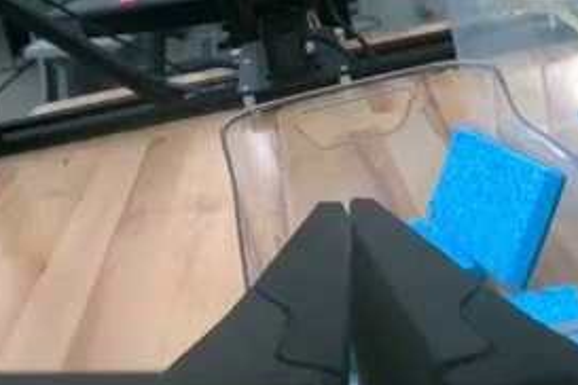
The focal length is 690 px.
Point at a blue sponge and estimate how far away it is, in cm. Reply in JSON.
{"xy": [494, 199], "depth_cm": 36.9}
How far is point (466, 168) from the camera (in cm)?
40.8
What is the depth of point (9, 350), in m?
0.421
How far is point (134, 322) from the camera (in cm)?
42.3
